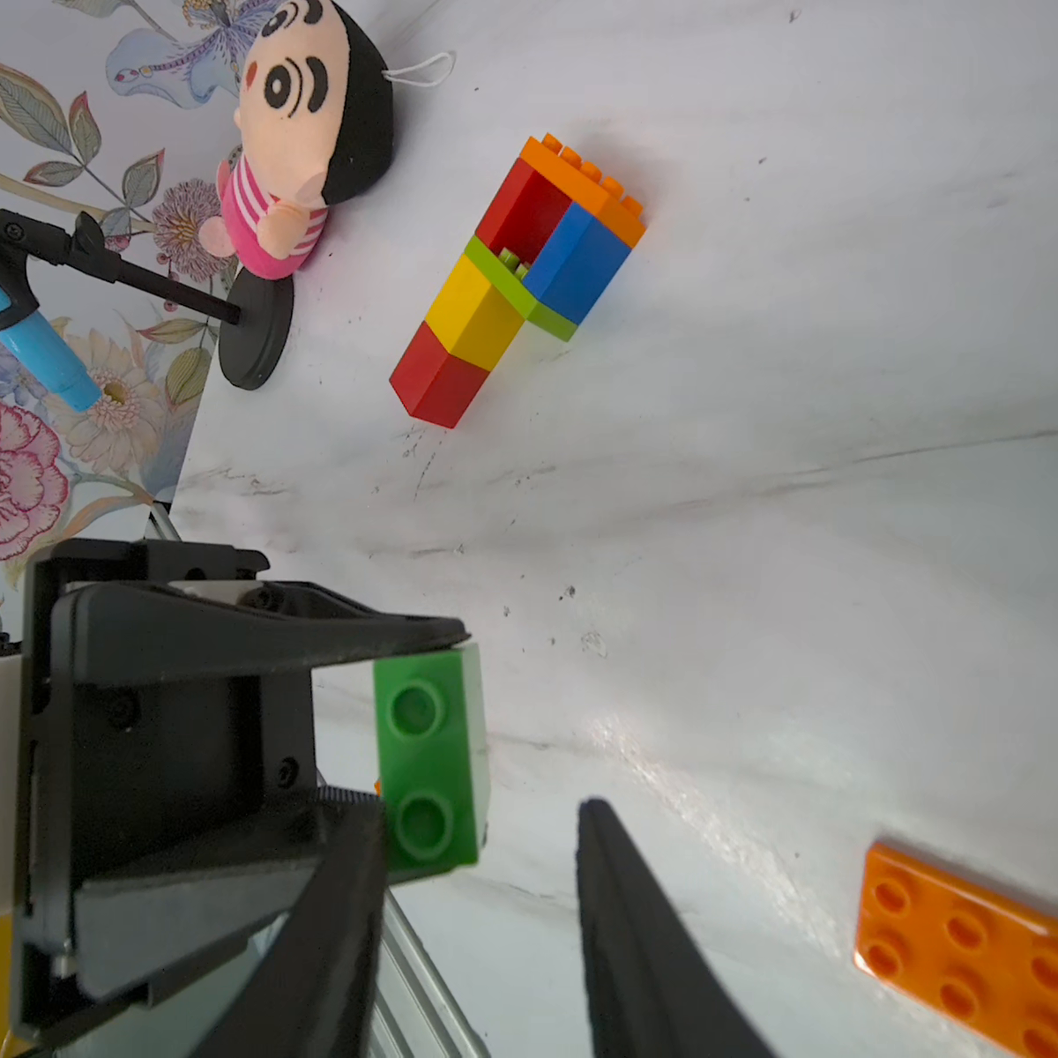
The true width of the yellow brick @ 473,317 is four centimetres.
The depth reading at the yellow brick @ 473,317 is twenty-nine centimetres.
